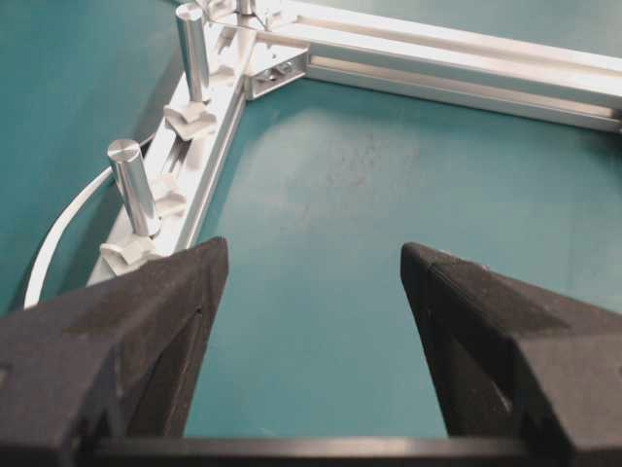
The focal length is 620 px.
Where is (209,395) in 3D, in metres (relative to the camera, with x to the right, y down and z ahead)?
(-0.038, 0.070, 0.261)

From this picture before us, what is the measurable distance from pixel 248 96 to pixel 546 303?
0.263m

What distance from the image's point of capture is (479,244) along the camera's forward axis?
30.8 cm

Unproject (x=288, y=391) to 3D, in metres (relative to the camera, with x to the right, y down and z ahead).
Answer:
(-0.005, 0.069, 0.263)

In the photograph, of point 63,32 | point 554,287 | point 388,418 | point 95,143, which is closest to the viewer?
point 388,418

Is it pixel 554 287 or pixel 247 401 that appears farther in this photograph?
pixel 554 287

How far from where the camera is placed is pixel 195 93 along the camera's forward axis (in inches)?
12.03

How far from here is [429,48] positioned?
34.3 centimetres

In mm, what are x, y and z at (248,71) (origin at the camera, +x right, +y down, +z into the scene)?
(-28, -85, 333)

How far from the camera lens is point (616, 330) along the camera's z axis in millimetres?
94

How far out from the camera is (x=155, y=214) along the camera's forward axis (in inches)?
10.42

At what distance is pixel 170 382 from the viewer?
0.421 feet

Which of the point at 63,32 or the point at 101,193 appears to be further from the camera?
the point at 63,32

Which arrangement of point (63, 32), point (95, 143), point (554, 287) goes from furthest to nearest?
point (63, 32), point (95, 143), point (554, 287)

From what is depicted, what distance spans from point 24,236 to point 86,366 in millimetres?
232

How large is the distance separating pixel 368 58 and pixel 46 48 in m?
0.192

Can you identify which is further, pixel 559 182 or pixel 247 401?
pixel 559 182

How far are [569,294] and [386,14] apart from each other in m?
0.213

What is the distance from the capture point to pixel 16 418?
0.297 feet

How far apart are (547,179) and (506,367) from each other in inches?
10.43

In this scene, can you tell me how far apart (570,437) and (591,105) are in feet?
1.014

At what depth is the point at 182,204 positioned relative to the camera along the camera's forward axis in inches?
10.89

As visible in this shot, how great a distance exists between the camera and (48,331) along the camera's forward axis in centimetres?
9.8
